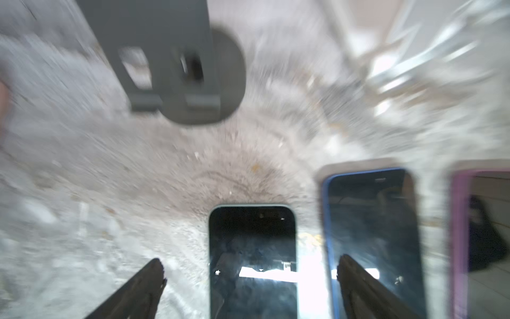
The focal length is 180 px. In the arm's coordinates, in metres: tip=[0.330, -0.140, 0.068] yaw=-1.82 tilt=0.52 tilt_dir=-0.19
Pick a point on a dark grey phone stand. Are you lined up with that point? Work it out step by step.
Dark grey phone stand: pixel (177, 69)
Where the gripper would land: (250, 233)
Offset right in the picture ≈ -0.036 m
Offset up in the picture ≈ 0.097 m
Picture right, in the arm's axes = (cos(yaw), sin(yaw)) = (cos(-1.82), sin(-1.82)) = (-0.247, -0.969)
Picture up, in the arm's axes = (-sin(yaw), cos(yaw)) = (0.969, -0.247)
Move = offset right × picture right + offset up × picture up = -0.036 × (-0.247, -0.969) + 0.097 × (0.969, -0.247) = (0.103, 0.011) m
Goal = tip + move = (0.330, -0.140) + (0.103, 0.011) = (0.433, -0.129) m
Distance to move = √(0.103² + 0.011²) = 0.104 m
Lined up (within 0.02 m)? 0.104 ≥ 0.02, so no
